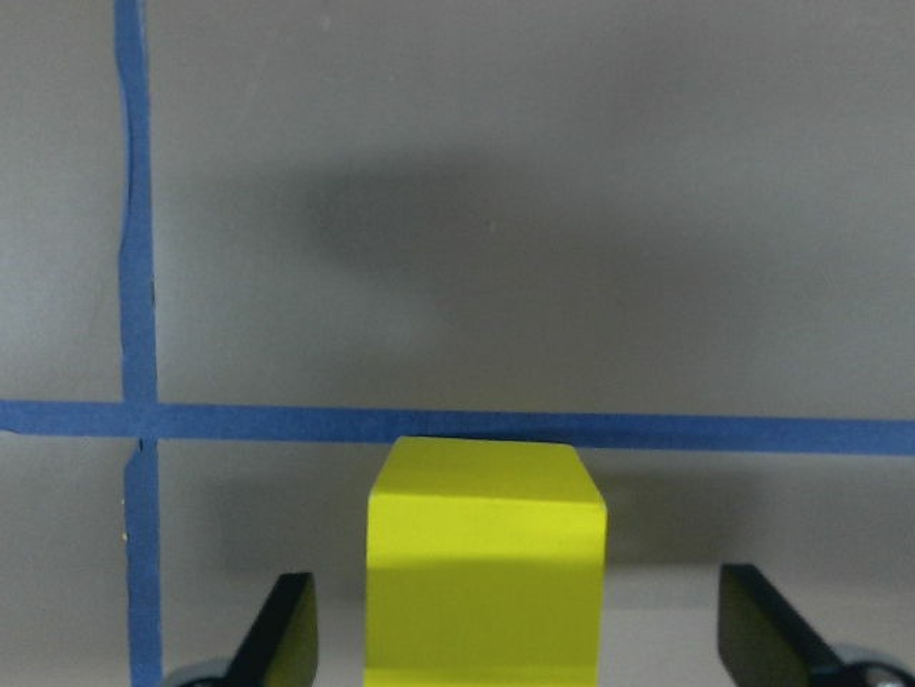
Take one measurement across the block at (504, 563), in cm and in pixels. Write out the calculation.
Real span ≈ 4.7 cm
Edges: (368, 561), (603, 566)
Apparent span = √((603 - 368)² + (566 - 561)²) = 235 px
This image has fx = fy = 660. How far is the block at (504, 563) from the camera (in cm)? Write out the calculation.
Distance from the camera = focal length × real span / apparent span = 660 × 4.7 / 235 = 13.2 cm
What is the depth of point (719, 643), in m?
0.147
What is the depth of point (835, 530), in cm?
18.9
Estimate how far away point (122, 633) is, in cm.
19.6
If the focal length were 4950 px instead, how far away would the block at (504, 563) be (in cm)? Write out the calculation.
Distance from the camera = focal length × real span / apparent span = 4950 × 4.7 / 235 = 99.0 cm
